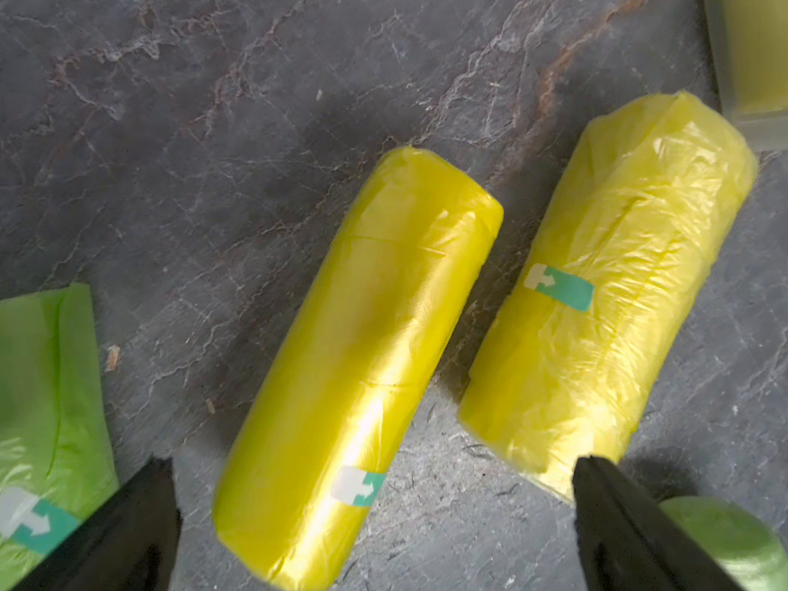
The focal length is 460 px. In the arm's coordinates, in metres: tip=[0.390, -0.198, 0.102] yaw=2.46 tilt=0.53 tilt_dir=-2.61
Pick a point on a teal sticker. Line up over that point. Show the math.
Teal sticker: at (552, 282)
Where the gripper would land: (340, 412)
Gap right in the image ≈ 0.078 m
Gap up in the image ≈ 0.034 m
Image right, in the arm's axes = (cos(yaw), sin(yaw)) = (cos(2.46), sin(2.46)) = (-0.777, 0.630)
Image up, in the arm's axes = (-sin(yaw), cos(yaw)) = (-0.630, -0.777)
Move = gap right × image right + gap up × image up = 0.078 × (-0.777, 0.630) + 0.034 × (-0.630, -0.777) = (-0.082, 0.023) m
Goal = tip + move = (0.390, -0.198) + (-0.082, 0.023) = (0.308, -0.175) m
Distance to move = √((-0.082)² + 0.023²) = 0.085 m
Lined up already (within 0.02 m)? 0.085 ≥ 0.02, so no
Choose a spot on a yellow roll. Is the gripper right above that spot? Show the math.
Yellow roll: at (351, 371)
Where the gripper would land: (340, 412)
Gap right in the image ≈ 0.004 m
Gap up in the image ≈ 0.011 m
Image right, in the arm's axes = (cos(yaw), sin(yaw)) = (cos(2.46), sin(2.46)) = (-0.777, 0.630)
Image up, in the arm's axes = (-sin(yaw), cos(yaw)) = (-0.630, -0.777)
Move = gap right × image right + gap up × image up = 0.004 × (-0.777, 0.630) + 0.011 × (-0.630, -0.777) = (-0.010, -0.006) m
Goal = tip + move = (0.390, -0.198) + (-0.010, -0.006) = (0.380, -0.204) m
Distance to move = √((-0.010)² + (-0.006)²) = 0.012 m
Lined up (within 0.02 m)? 0.012 < 0.02, so yes
